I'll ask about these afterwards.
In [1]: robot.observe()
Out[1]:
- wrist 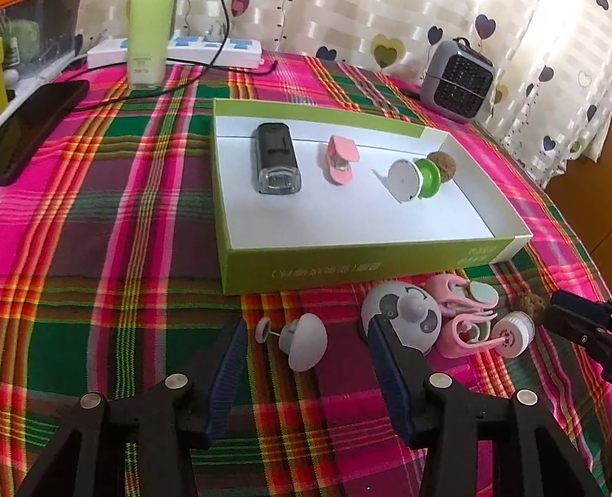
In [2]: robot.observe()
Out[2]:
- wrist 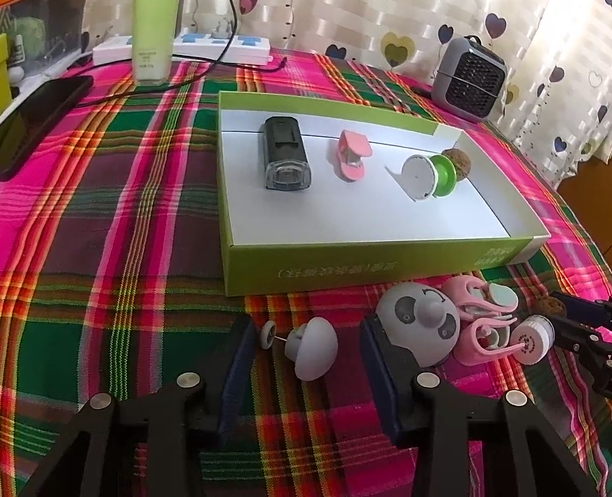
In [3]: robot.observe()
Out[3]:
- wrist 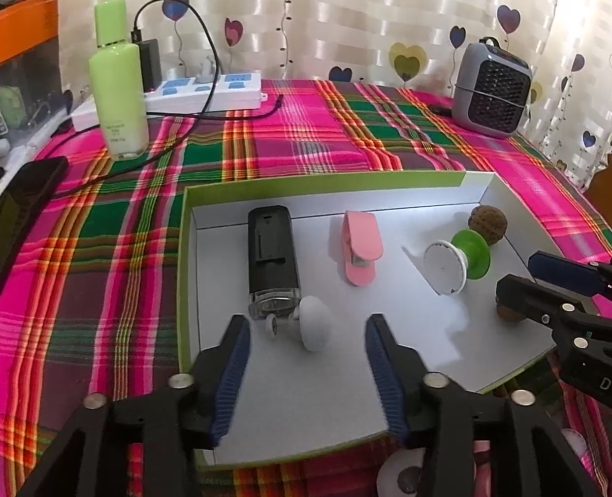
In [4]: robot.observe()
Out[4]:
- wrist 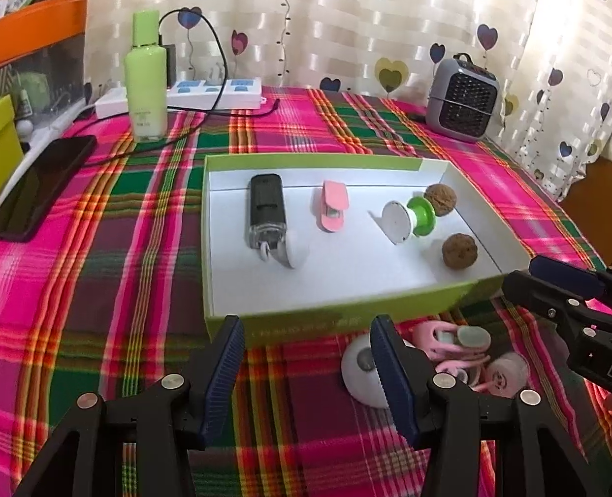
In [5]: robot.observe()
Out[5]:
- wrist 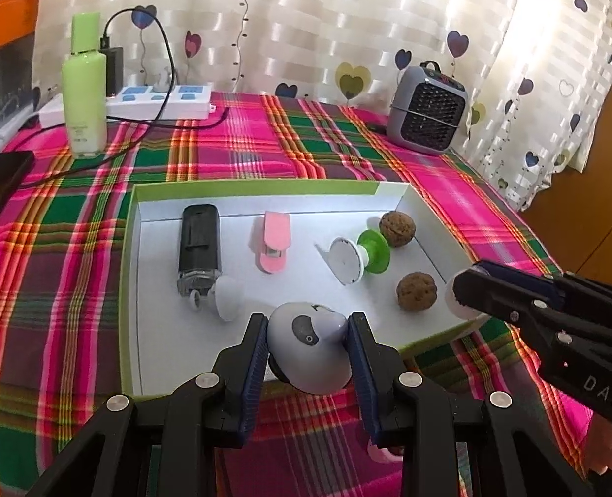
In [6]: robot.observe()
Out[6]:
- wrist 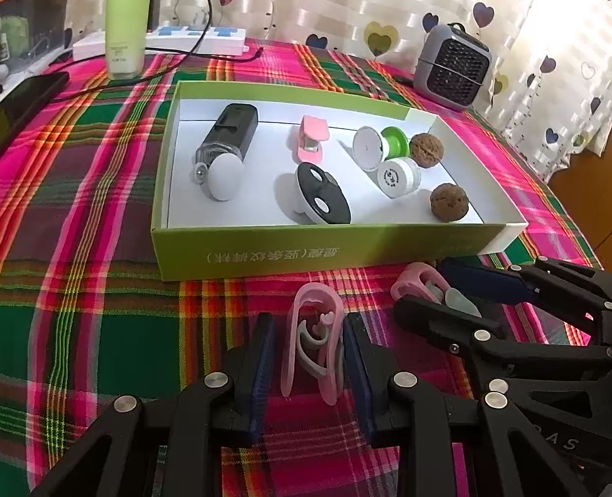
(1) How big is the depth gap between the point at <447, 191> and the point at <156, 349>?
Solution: 3.4 inches
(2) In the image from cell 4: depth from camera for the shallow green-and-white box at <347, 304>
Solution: 5.8 inches
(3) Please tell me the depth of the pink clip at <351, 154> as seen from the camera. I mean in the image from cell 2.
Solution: 7.8 inches
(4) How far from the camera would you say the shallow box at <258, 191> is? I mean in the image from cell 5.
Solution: 8.9 inches
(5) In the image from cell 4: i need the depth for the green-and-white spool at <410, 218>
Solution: 8.4 inches
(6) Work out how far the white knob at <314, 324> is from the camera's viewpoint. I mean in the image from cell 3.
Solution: 5.3 inches
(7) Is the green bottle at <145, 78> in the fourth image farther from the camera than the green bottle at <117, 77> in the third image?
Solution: Yes
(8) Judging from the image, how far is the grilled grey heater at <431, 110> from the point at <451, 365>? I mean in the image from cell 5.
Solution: 14.3 inches
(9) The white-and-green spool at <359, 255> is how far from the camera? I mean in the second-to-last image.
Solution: 7.6 inches
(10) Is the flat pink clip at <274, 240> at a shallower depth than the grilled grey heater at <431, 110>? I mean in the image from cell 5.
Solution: Yes
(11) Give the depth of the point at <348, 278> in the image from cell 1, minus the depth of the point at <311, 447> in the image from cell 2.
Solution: 2.4 inches
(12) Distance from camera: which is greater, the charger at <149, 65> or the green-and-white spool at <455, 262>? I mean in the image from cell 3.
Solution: The charger
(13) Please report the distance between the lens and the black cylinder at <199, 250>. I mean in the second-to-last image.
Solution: 7.0 inches
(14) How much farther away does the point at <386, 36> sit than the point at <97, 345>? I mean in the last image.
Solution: 15.0 inches
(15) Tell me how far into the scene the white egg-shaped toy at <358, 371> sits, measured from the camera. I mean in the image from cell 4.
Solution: 5.7 inches
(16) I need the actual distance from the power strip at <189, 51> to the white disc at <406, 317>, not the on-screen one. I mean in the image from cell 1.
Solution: 15.6 inches
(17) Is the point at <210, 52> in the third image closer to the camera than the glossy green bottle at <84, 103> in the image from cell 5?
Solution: No
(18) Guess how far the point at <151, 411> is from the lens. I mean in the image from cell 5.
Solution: 2.6 inches
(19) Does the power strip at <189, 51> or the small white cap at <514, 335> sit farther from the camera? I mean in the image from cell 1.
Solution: The power strip
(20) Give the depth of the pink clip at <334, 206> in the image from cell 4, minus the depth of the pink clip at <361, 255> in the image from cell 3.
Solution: 2.4 inches
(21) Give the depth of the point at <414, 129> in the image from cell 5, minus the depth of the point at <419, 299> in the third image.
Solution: 9.4 inches
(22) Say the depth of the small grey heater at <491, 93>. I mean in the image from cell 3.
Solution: 12.4 inches
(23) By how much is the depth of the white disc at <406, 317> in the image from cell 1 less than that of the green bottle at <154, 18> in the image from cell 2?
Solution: 2.4 inches
